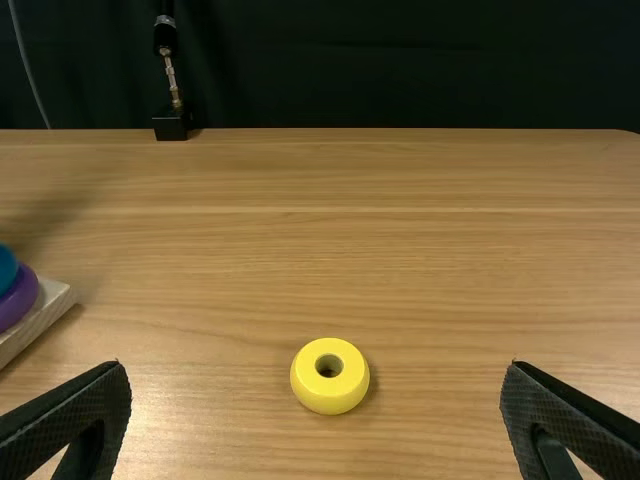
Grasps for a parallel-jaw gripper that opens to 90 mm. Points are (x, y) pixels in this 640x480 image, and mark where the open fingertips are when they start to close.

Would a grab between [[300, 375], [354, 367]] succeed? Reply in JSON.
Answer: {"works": false, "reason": "too_narrow"}

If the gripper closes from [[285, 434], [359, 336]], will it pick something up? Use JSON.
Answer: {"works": true}

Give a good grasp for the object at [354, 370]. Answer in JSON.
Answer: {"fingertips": [[274, 381], [385, 386]]}

